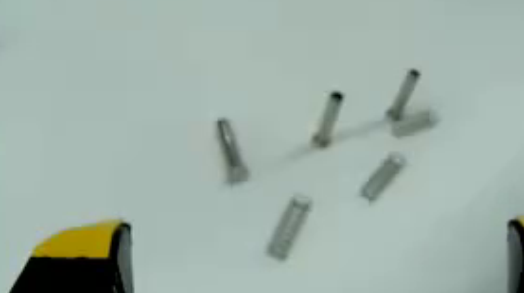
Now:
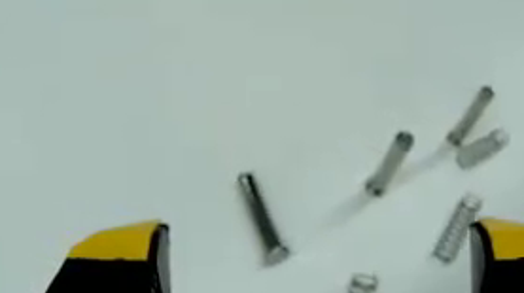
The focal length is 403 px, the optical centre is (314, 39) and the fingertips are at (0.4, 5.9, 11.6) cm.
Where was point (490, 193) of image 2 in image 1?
[418, 158]
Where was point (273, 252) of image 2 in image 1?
[235, 172]
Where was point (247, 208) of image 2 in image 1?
[220, 143]
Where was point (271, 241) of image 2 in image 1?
[235, 165]
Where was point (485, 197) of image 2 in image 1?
[409, 158]
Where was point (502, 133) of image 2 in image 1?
[435, 113]
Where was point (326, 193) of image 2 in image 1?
[281, 140]
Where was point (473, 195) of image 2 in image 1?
[399, 155]
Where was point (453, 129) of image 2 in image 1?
[391, 106]
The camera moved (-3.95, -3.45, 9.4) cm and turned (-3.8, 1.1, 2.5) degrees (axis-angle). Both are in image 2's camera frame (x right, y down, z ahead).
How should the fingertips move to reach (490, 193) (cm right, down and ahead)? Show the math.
In image 1: (418, 158)
Lens distortion: too large to triangulate
Depth by eye ≈ 26.7 cm
Right of the camera ≈ 13.3 cm
Down from the camera ≈ 11.6 cm
From the fingertips = (right, down, depth) − fingertips = (13.3, 11.6, 26.7) − (0.4, 5.9, 11.6) = (12.9, 5.7, 15.1) cm
Is that point where the fingertips would close? no
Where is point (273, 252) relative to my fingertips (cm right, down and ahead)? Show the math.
In image 1: (235, 172)
Lens distortion: too large to triangulate
Depth by eye ≈ 20.3 cm
Right of the camera ≈ -2.3 cm
Down from the camera ≈ 12.0 cm
From the fingertips = (right, down, depth) − fingertips = (-2.3, 12.0, 20.3) − (0.4, 5.9, 11.6) = (-2.7, 6.1, 8.7) cm
Is that point where the fingertips would close? no
